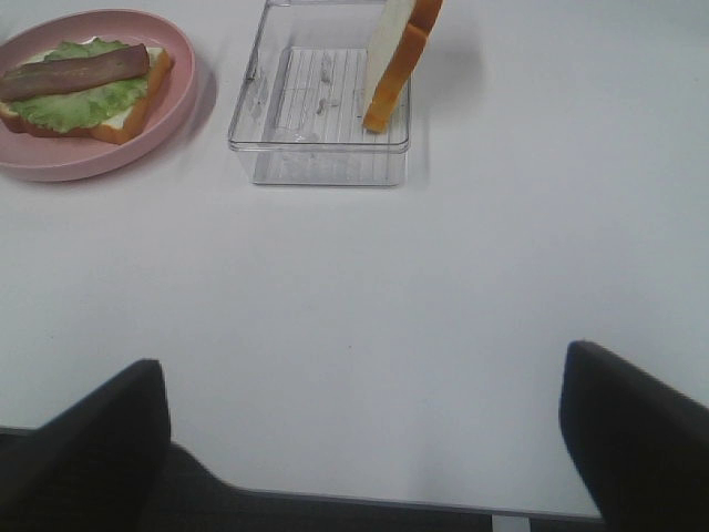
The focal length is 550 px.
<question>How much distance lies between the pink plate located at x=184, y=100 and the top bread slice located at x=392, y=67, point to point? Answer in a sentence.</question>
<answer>Between the pink plate located at x=184, y=100 and the top bread slice located at x=392, y=67, the distance is 174mm.</answer>
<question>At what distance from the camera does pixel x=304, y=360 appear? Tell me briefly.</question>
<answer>Looking through the camera, pixel x=304, y=360 is about 344mm away.</answer>
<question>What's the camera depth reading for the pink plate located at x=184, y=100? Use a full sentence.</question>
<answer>The distance from the camera to the pink plate located at x=184, y=100 comes out to 453mm.</answer>
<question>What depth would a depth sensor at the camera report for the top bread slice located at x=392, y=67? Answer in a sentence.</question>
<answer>The distance from the camera to the top bread slice located at x=392, y=67 comes out to 402mm.</answer>
